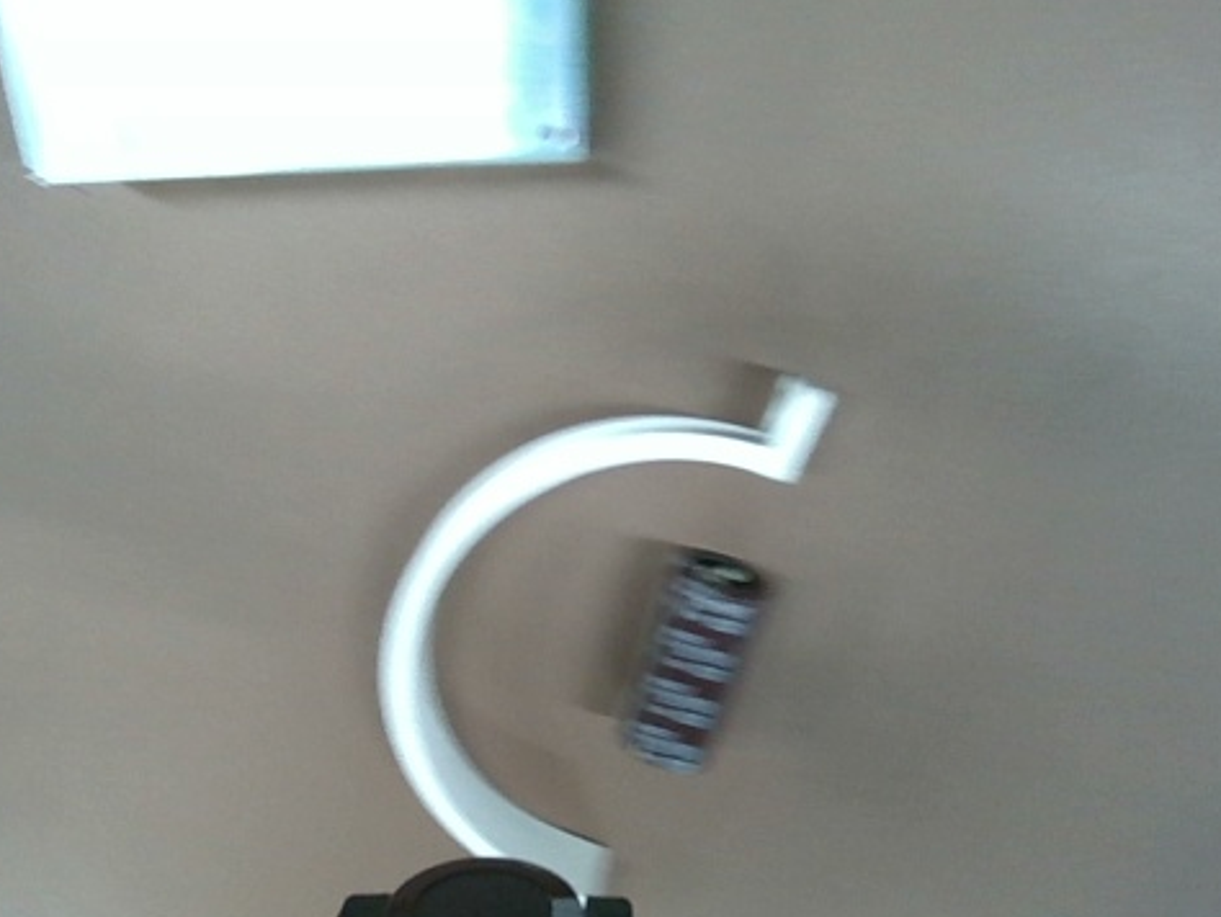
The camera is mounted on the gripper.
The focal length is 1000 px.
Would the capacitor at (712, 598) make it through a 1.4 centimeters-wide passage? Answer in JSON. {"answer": false}
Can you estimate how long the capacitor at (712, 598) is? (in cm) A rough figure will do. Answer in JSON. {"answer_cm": 7}
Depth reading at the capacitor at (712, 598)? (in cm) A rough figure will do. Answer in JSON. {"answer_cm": 28}
